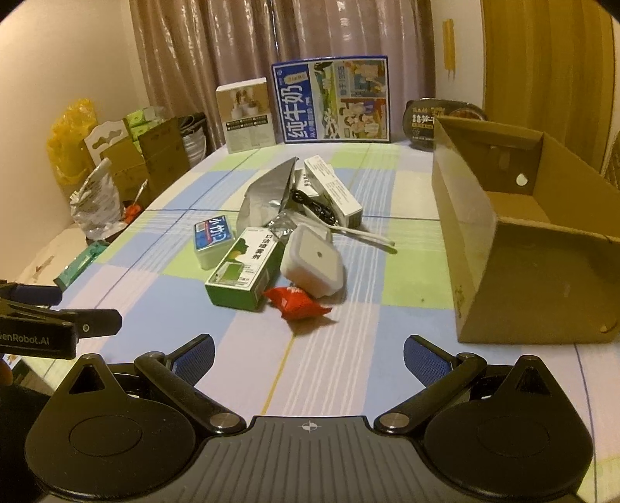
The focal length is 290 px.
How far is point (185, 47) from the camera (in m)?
1.28
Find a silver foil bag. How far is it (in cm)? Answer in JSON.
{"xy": [267, 197], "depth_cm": 39.6}
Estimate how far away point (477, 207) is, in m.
0.20
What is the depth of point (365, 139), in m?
0.67
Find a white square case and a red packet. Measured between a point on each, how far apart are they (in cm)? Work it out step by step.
White square case: at (312, 263), depth ≈ 27.7 cm
Red packet: at (297, 302), depth ≈ 26.3 cm
Difference in the image plane ≈ 3.8 cm
Depth difference = 27.7 − 26.3 = 1.4 cm
Distance = √(difference in the image plane² + depth difference²) = √(3.8² + 1.4²) = 4.0 cm
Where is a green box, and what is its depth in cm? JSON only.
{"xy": [244, 267], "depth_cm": 30.8}
